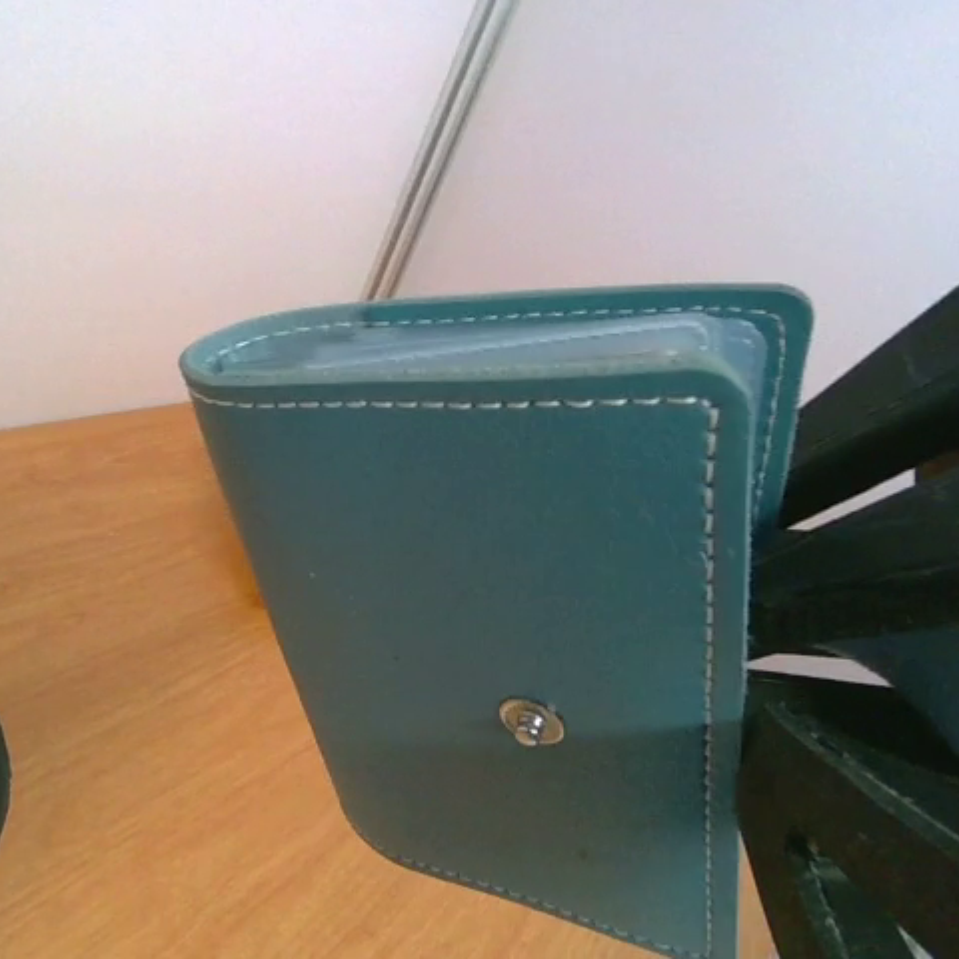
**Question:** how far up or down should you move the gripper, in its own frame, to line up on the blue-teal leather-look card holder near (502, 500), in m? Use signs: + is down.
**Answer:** -0.032

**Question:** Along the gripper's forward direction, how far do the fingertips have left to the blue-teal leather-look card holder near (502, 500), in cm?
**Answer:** 0.6

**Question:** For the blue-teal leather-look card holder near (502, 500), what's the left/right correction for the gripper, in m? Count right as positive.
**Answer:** +0.014

